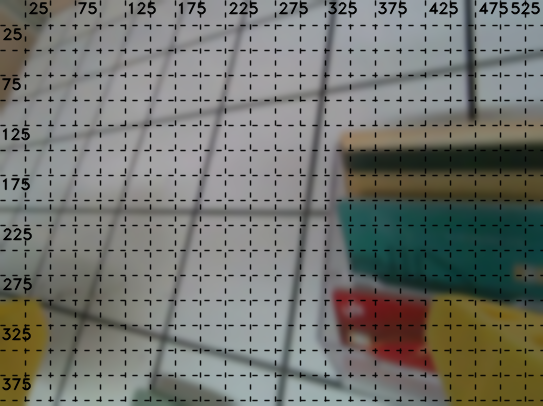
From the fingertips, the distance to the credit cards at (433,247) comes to 11.9 cm.
